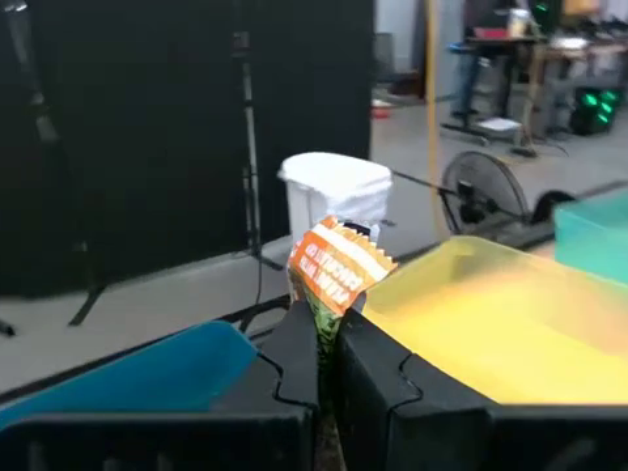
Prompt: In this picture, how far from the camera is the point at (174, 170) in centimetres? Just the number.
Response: 201

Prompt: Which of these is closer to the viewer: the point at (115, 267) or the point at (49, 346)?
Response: point at (49, 346)

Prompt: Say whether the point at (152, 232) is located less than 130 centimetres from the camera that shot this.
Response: No.

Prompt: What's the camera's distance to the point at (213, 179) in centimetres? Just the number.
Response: 211

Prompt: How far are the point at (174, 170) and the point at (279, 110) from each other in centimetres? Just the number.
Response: 60

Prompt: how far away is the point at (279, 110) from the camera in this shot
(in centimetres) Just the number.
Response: 214

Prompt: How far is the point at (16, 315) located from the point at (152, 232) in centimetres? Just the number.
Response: 75

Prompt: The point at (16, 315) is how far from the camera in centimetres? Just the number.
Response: 189

